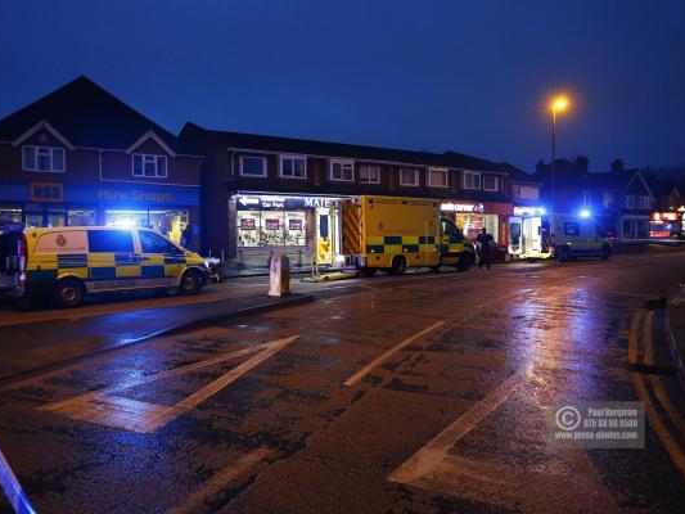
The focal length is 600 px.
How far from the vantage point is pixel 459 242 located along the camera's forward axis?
961 inches

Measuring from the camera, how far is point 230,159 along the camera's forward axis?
1328 inches

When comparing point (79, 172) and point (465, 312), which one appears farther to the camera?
point (79, 172)

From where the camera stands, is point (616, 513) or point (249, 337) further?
point (249, 337)

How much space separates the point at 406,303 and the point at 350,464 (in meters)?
9.28

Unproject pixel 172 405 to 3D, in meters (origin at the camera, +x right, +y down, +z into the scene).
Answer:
(-1.68, 1.47, 5.88)

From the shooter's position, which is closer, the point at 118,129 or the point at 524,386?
the point at 524,386

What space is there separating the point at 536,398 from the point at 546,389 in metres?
0.40

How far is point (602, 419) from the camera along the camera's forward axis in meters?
5.58

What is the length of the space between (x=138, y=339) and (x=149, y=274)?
235 inches

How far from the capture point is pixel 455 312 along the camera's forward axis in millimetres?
12052

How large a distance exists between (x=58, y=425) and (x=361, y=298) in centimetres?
979

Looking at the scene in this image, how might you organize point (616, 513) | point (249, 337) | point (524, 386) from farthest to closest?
point (249, 337) > point (524, 386) > point (616, 513)

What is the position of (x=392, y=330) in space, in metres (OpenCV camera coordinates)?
(0.84, 1.24, 10.06)

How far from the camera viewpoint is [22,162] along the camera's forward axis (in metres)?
28.2

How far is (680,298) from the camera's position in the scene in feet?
48.1

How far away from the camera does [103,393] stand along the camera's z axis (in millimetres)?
6318

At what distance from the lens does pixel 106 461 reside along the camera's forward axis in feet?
14.6

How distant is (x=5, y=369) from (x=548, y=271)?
2006 cm

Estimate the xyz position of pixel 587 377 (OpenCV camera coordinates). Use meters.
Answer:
(2.90, 1.42, 7.08)

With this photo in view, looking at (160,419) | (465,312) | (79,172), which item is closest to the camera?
(160,419)

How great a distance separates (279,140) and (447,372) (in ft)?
110

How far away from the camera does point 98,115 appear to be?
110ft
